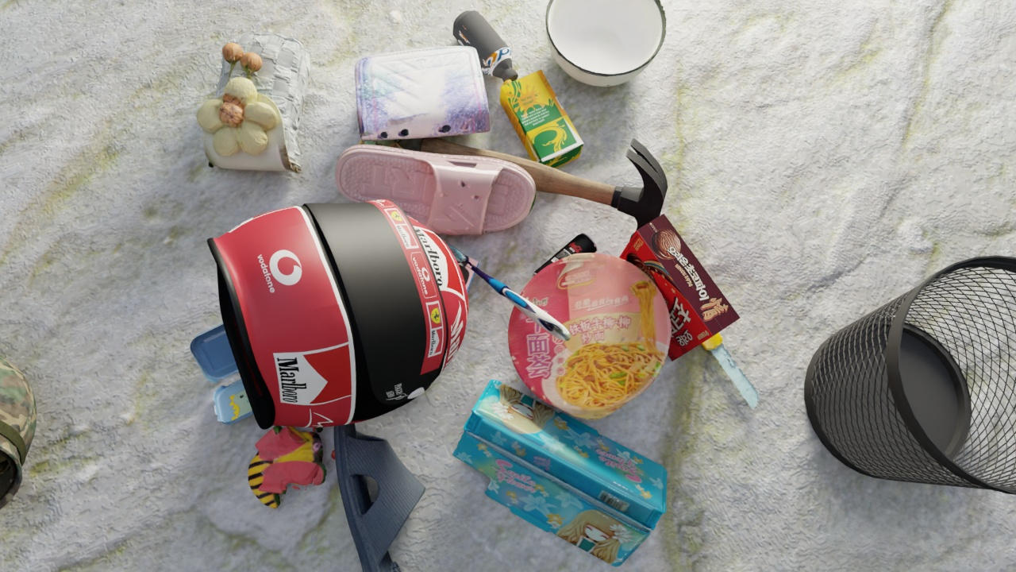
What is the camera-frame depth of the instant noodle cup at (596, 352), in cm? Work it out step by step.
Opposite edges: (589, 253), (589, 419)
Physical size across the view: about 18.7 cm
Size in the image = 419 - 253 = 166 px
Focal length: about 730 px
Depth = focal length * physical size / size in the image = 730 * 18.7 / 166 = 82.2 cm
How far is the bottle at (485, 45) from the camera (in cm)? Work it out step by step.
Opposite edges: (460, 13), (514, 80)
Physical size across the view: about 11.1 cm
Size in the image = sqrt((514 - 460)^2 + (80 - 13)^2) = 86 px
Depth = focal length * physical size / size in the image = 730 * 11.1 / 86 = 94.2 cm
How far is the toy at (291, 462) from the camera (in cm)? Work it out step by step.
Opposite edges: (275, 426), (275, 508)
Physical size across the view: about 9.1 cm
Size in the image = 508 - 426 = 82 px
Depth = focal length * physical size / size in the image = 730 * 9.1 / 82 = 81.0 cm
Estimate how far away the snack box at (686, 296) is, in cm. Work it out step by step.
Opposite edges: (634, 232), (706, 340)
Physical size across the view: about 14.5 cm
Size in the image = sqrt((706 - 634)^2 + (340 - 232)^2) = 130 px
Depth = focal length * physical size / size in the image = 730 * 14.5 / 130 = 81.4 cm
